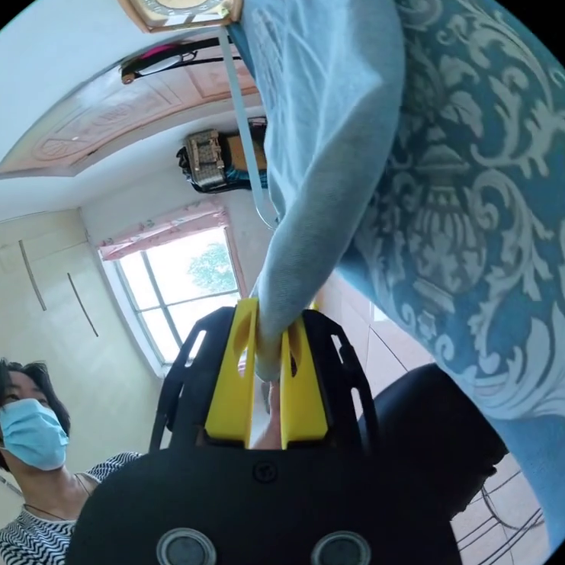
Tell me the distance from the viewpoint to point (315,365).
Options: 0.14 meters | 0.08 meters | 0.41 meters | 0.24 meters
Answer:
0.08 meters
Any idea how far point (206,181) is from point (308,397)?
Options: 4.81 meters | 3.09 meters
Answer:
3.09 meters
Which object, point (129,197) or point (197,147), has more distance to the camera?
Options: point (129,197) | point (197,147)
Answer:
point (129,197)
